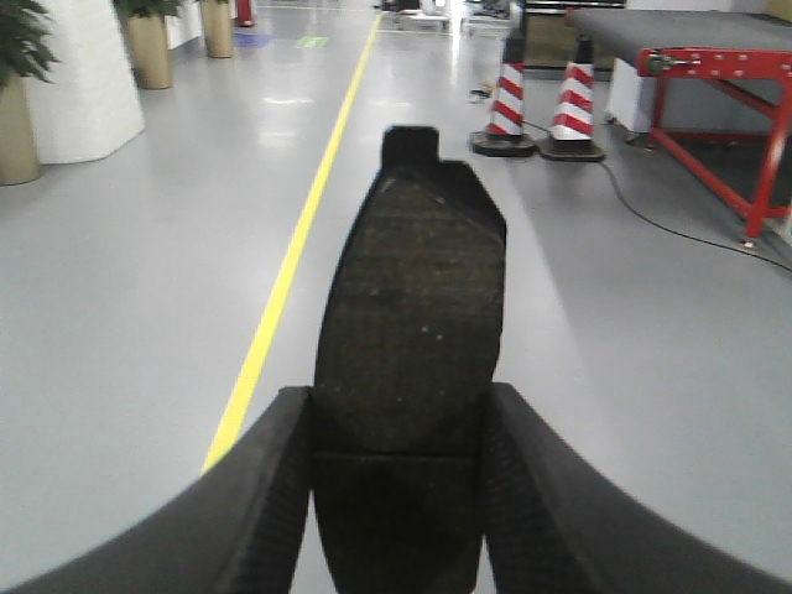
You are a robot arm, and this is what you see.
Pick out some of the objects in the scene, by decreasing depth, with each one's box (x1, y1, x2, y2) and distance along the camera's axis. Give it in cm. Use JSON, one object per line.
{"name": "red white traffic cone", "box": [470, 28, 536, 157], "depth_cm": 353.1}
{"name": "red white traffic cone", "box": [537, 36, 605, 162], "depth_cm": 345.8}
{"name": "red metal table", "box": [569, 9, 792, 245], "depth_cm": 213.2}

